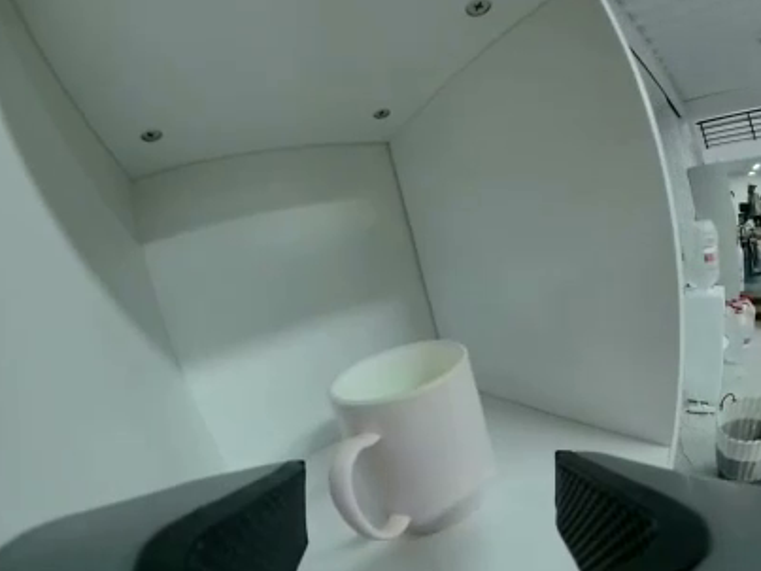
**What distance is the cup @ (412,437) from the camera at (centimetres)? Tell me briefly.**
The camera is separated from the cup @ (412,437) by 12.6 centimetres.

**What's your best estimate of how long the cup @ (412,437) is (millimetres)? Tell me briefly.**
The span of the cup @ (412,437) along its longest direction is 110 millimetres.

